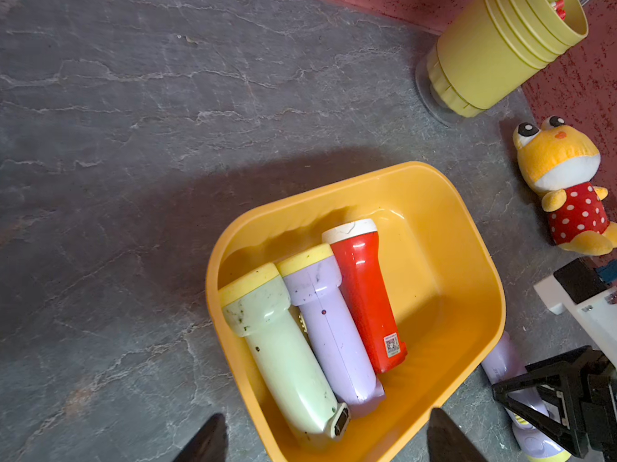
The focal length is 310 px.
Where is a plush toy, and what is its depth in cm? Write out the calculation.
Location: (559, 156)
Edge pixels: (542, 124), (602, 254)
Span in the image = sqrt((602 - 542)^2 + (254 - 124)^2) = 143 px
Physical span: about 19.5 cm
Depth = focal length * physical span / span in the image = 310 * 19.5 / 143 = 42.3 cm
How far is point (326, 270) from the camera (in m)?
0.220
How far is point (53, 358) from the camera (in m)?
0.176
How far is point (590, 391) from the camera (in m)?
0.239
